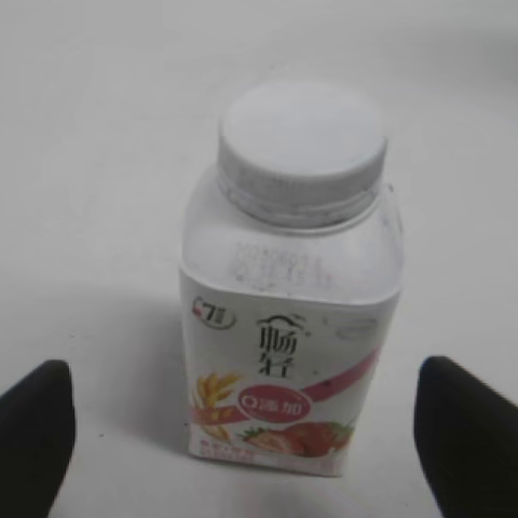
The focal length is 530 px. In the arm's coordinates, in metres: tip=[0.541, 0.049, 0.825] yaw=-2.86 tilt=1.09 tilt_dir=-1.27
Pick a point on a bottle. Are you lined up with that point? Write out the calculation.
Bottle: at (289, 345)
Going straight down, the gripper lands at: (249, 495)
Error right in the image ≈ 0.011 m
Error up in the image ≈ 0.012 m
Image right, in the arm's axes = (cos(yaw), sin(yaw)) = (cos(-2.86), sin(-2.86)) = (-0.961, -0.278)
Image up, in the arm's axes = (-sin(yaw), cos(yaw)) = (0.278, -0.961)
Move = error right * image right + error up * image up = 0.011 * (-0.961, -0.278) + 0.012 * (0.278, -0.961) = (-0.007, -0.015) m
Target = tip + move = (0.541, 0.049) + (-0.007, -0.015) = (0.534, 0.034) m
Distance to move = sqrt((-0.007)^2 + (-0.015)^2) = 0.017 m
Lined up (within 0.02 m)? 0.017 < 0.02, so yes
